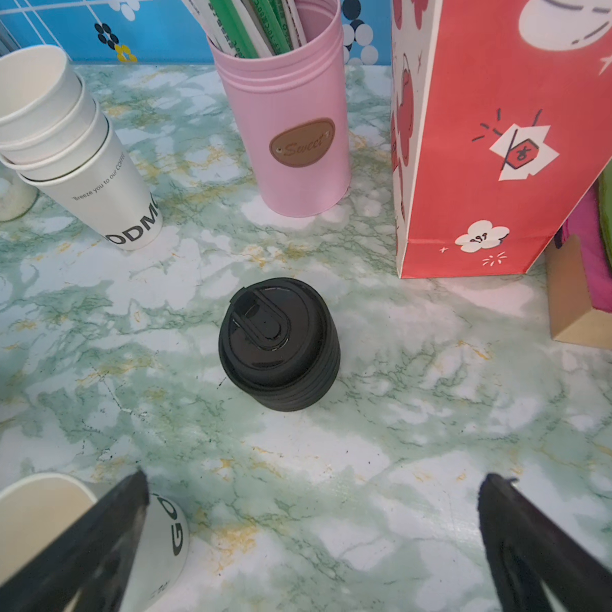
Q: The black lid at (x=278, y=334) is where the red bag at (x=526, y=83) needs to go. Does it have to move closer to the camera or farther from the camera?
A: farther
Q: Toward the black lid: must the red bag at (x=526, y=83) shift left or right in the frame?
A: left
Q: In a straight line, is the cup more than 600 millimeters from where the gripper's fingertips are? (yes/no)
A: no
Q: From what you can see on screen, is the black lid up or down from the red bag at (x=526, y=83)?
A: down
